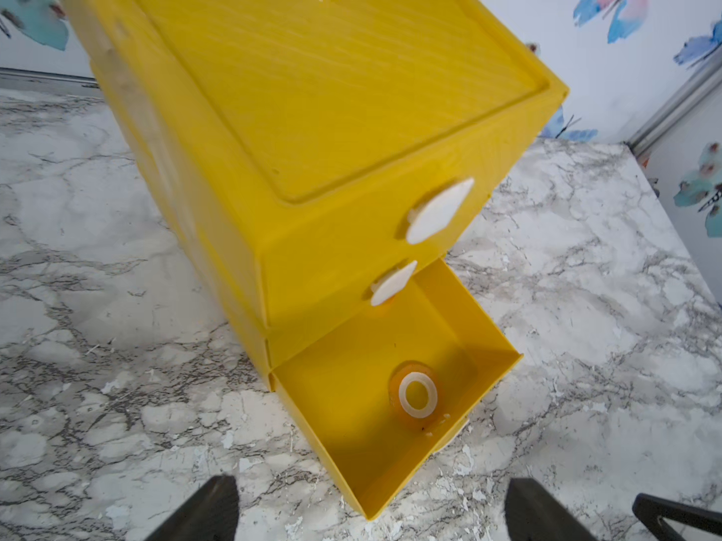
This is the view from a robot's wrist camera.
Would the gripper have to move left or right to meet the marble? left
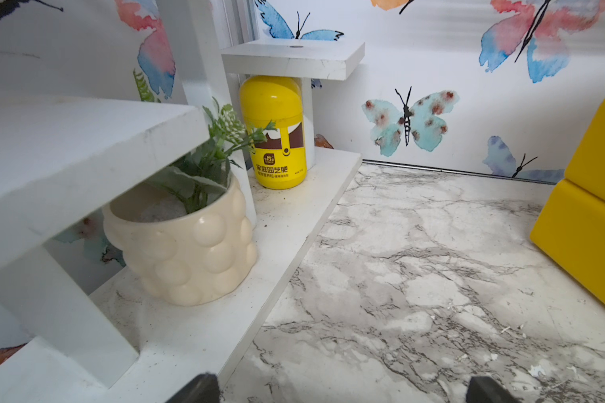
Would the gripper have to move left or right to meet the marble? right
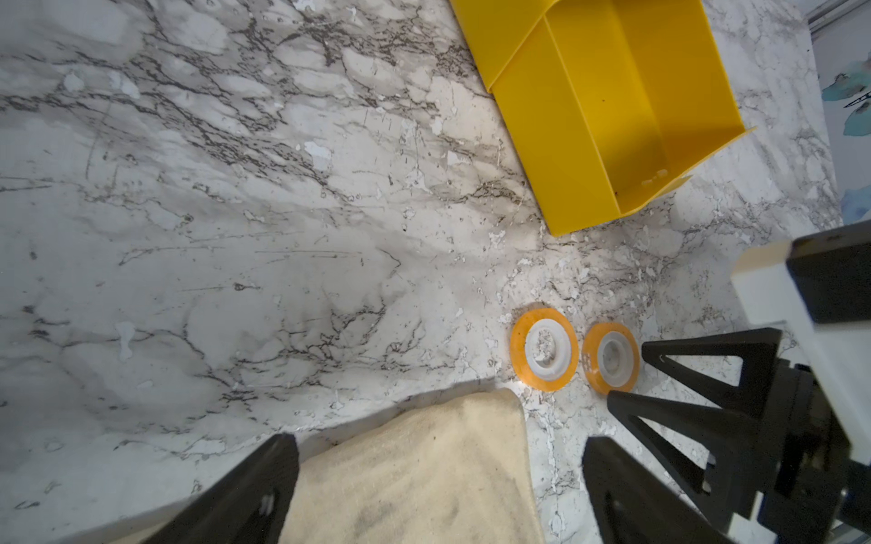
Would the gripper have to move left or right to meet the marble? left
